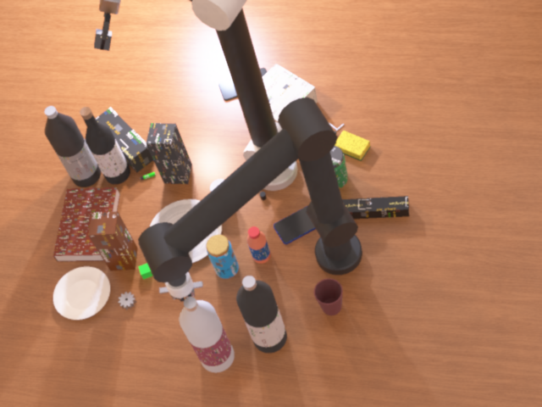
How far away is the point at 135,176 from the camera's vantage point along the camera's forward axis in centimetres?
284.7

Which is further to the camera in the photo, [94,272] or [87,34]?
[87,34]

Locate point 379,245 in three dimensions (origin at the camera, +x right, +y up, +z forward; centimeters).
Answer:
(28.7, -11.1, 260.6)

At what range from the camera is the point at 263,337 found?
2.413 metres

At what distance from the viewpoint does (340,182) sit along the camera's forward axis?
2.690 meters

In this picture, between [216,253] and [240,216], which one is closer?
[216,253]

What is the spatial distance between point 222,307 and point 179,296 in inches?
9.47

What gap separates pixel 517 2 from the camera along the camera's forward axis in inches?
116.74

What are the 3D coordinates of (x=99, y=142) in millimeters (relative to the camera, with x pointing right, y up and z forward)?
(-464, 166, 2677)

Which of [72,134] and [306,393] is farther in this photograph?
[72,134]

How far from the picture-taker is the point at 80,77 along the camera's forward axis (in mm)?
3079

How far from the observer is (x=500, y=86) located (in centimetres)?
281.2

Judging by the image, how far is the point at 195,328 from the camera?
7.496 feet

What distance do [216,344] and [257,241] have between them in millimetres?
315

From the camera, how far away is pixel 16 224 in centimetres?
282.4

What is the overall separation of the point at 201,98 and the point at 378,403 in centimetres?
108.6

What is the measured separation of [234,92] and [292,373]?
0.909 metres

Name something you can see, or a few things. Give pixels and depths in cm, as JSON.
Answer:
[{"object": "box", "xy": [378, 207], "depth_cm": 262.3}, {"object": "bottle", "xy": [258, 245], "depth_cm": 255.6}]
